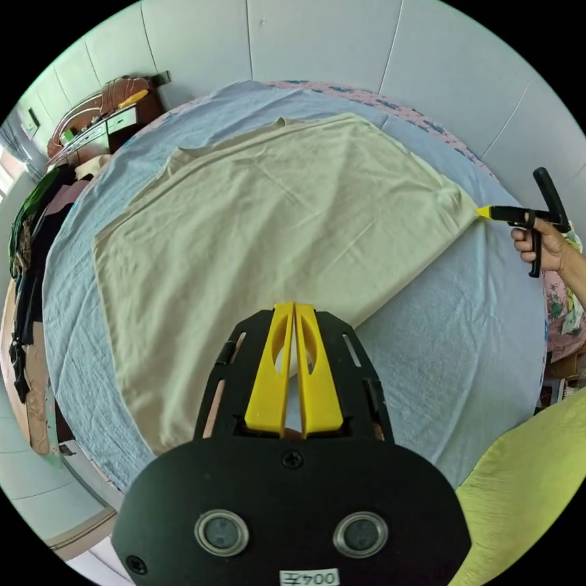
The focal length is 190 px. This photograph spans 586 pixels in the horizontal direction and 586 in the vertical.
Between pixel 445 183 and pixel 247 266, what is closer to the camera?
pixel 247 266

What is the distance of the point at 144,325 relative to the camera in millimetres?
225

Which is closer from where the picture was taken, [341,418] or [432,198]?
[341,418]

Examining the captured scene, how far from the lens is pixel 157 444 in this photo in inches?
6.54

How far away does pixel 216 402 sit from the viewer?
0.062m

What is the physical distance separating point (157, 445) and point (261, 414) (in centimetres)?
25.7

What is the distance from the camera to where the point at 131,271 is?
0.851ft

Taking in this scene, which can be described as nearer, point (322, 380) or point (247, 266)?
point (322, 380)

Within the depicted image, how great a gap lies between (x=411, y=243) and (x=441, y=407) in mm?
277

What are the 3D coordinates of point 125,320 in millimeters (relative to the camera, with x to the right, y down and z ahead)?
(-258, 36, 226)

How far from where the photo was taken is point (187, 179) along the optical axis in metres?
0.329

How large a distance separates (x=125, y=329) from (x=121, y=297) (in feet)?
0.207

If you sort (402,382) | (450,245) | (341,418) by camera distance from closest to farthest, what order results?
(341,418)
(402,382)
(450,245)

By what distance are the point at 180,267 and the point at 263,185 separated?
0.662ft

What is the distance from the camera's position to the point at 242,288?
25.1 cm

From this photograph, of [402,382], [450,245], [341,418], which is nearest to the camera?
[341,418]

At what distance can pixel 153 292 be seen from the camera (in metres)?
0.245

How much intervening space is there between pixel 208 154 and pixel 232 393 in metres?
0.481

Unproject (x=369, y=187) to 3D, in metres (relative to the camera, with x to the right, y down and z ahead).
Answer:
(0.152, -0.214, 0.339)

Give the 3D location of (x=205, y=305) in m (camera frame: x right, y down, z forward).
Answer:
(-0.117, 0.015, 0.241)

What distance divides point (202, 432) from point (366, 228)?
33.4 centimetres

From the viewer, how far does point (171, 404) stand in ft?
0.635

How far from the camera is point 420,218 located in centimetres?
31.8
